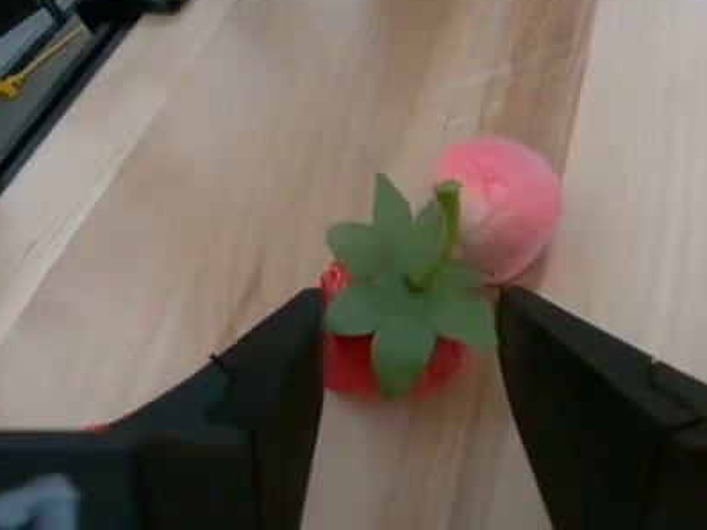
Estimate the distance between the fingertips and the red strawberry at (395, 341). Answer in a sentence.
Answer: The distance from the fingertips to the red strawberry at (395, 341) is 0.8 cm.
